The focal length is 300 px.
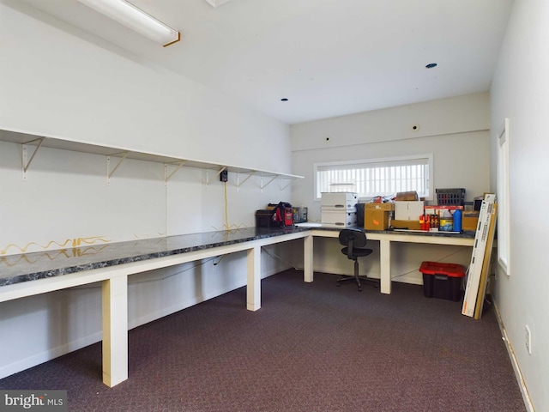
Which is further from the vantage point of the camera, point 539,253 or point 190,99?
point 190,99

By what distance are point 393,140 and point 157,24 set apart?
11.4 feet

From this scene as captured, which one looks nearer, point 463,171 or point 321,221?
point 463,171

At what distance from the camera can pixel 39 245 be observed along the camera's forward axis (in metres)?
2.24

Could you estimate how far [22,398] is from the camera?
1.84 meters

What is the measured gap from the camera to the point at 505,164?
255 centimetres

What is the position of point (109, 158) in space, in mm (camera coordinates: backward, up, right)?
(-2693, 424, -1471)

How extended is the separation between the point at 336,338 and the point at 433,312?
50.8 inches

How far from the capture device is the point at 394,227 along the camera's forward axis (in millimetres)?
4020

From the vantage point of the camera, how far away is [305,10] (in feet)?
7.34

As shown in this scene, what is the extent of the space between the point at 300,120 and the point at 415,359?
3.90 m

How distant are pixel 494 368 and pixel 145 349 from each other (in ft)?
8.51

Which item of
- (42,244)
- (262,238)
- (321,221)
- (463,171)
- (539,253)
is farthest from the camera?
(321,221)

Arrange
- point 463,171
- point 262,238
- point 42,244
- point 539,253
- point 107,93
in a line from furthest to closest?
point 463,171 → point 262,238 → point 107,93 → point 42,244 → point 539,253

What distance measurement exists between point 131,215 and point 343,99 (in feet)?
9.94

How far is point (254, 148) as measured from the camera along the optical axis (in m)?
4.49

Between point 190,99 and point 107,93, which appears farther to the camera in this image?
point 190,99

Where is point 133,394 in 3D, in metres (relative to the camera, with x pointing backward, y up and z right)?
(-1.87, -1.16, -0.87)

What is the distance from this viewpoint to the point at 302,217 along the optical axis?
5.08 m

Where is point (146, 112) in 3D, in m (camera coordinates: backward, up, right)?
(-3.00, 0.92, -1.27)

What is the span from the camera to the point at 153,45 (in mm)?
2738

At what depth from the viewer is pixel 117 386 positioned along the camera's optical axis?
1944 mm

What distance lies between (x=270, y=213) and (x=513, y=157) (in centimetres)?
283
